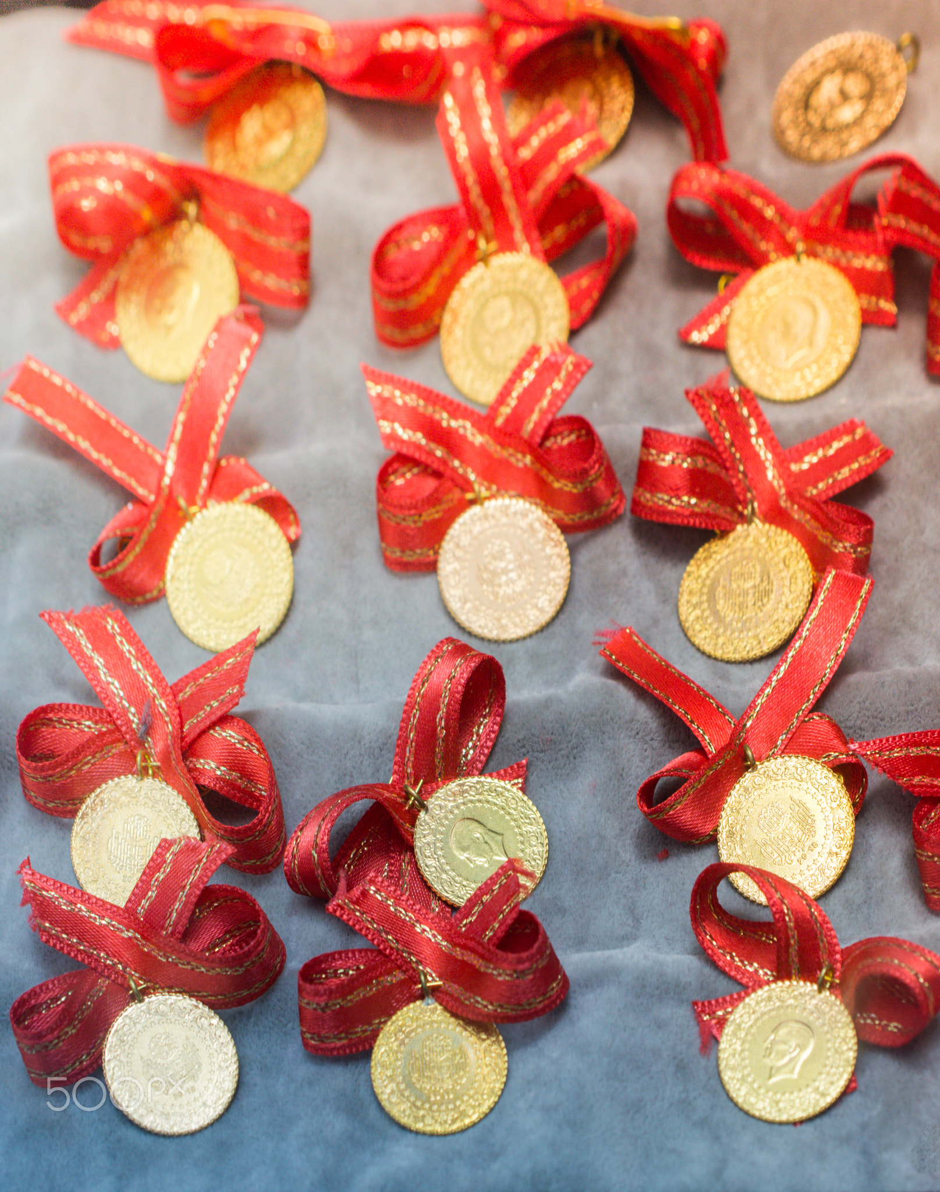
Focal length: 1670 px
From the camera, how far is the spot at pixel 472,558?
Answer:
20.5 cm
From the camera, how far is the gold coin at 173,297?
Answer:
22.6 cm
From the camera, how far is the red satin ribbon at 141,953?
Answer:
18.4 cm
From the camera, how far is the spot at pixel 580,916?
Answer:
19.2 cm
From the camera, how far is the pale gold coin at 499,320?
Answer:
21.8 cm
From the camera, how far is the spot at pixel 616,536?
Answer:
20.9 cm
